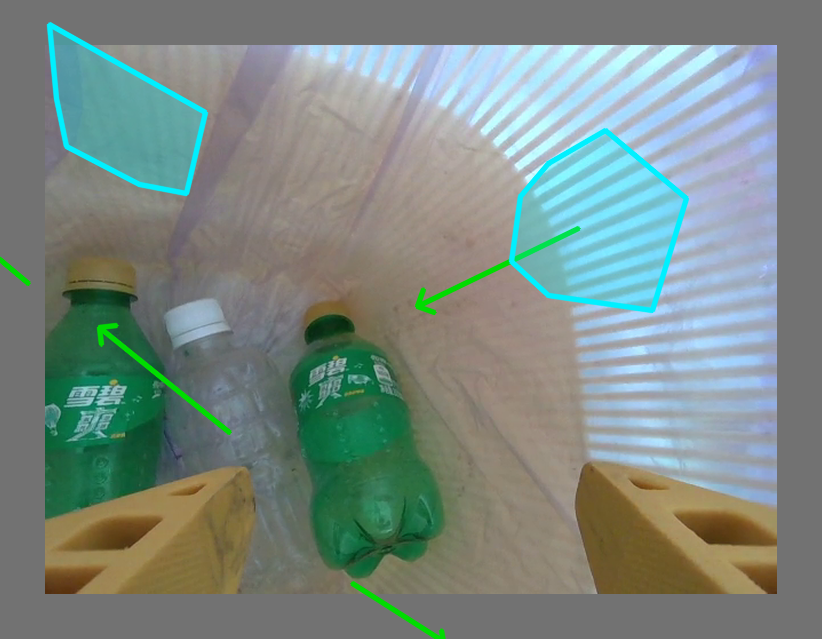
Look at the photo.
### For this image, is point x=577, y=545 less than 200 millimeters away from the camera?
Yes

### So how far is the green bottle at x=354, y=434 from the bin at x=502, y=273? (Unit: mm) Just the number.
102

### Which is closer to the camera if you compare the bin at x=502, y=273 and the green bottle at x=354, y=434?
bin

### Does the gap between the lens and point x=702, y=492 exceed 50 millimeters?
Yes

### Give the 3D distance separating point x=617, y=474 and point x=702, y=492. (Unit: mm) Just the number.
13

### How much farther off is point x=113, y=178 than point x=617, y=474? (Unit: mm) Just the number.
89

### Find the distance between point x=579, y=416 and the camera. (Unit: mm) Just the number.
153

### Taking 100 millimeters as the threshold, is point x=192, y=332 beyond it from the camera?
Yes

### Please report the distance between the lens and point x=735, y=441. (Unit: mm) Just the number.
108

